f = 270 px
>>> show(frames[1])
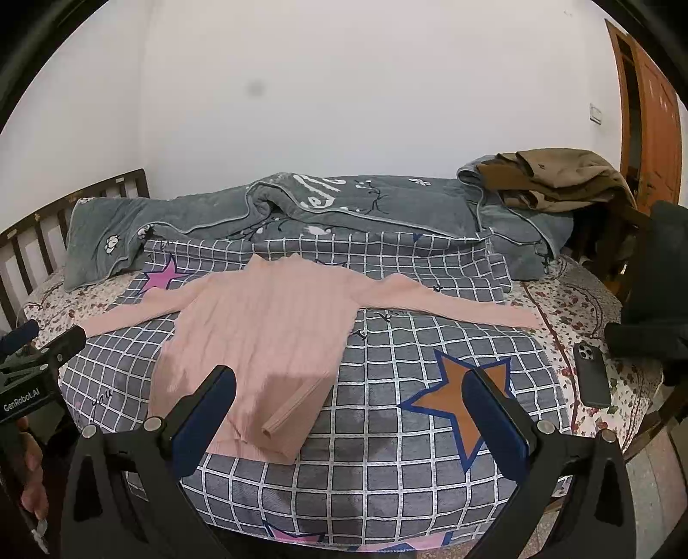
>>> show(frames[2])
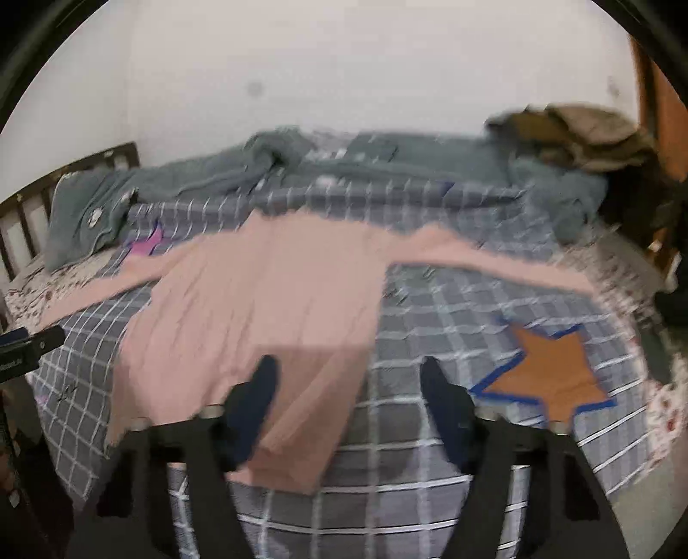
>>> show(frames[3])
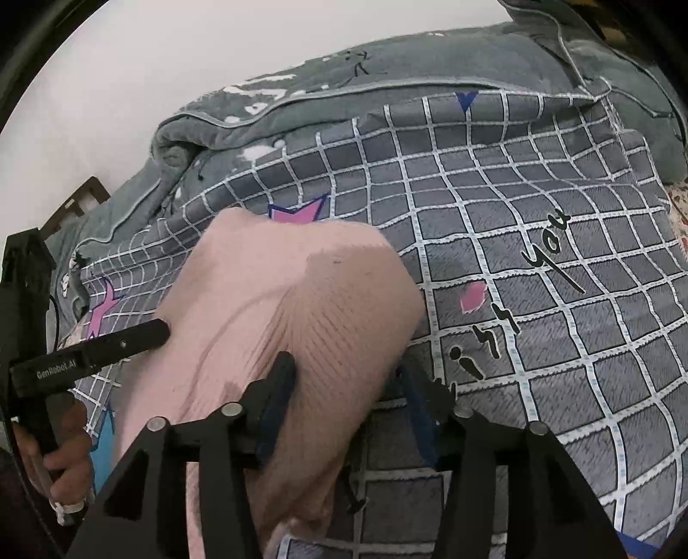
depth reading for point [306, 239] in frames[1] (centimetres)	67.6
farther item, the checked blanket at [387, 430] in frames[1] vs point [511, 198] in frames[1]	point [511, 198] in frames[1]
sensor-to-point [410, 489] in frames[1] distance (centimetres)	24.6
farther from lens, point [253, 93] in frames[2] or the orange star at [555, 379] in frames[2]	point [253, 93] in frames[2]
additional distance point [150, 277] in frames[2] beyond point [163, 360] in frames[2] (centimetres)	14.3
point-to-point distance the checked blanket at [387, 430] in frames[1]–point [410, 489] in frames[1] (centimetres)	8.6
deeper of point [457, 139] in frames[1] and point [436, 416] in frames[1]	point [457, 139] in frames[1]
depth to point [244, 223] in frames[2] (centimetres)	53.4
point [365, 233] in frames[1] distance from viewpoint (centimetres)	68.3
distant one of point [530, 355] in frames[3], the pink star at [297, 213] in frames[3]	pink star at [297, 213] in frames[3]
